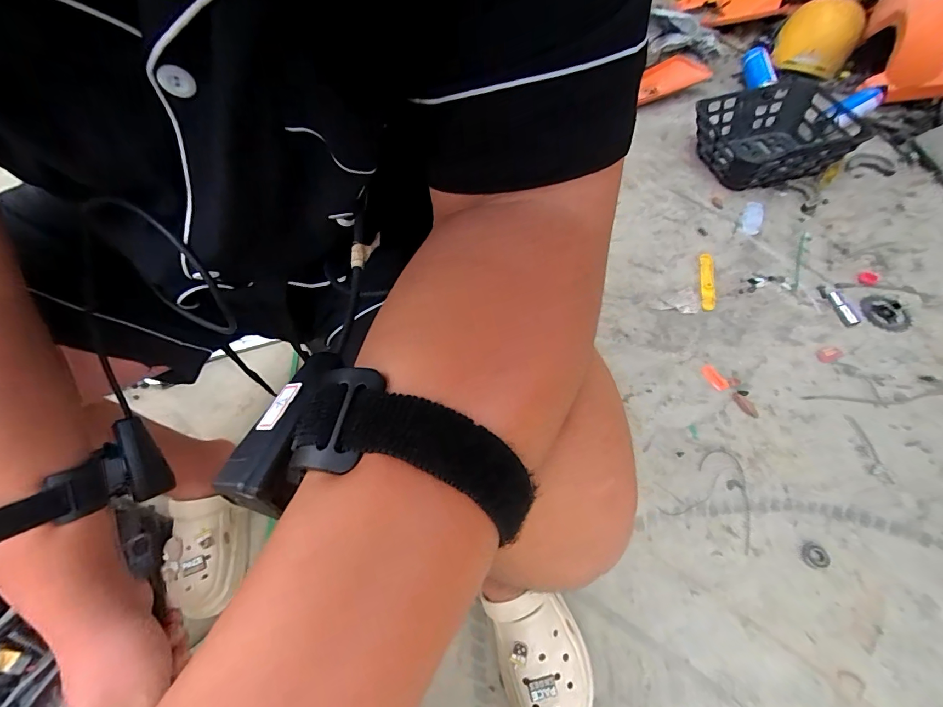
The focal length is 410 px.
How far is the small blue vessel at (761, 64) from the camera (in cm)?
114.6
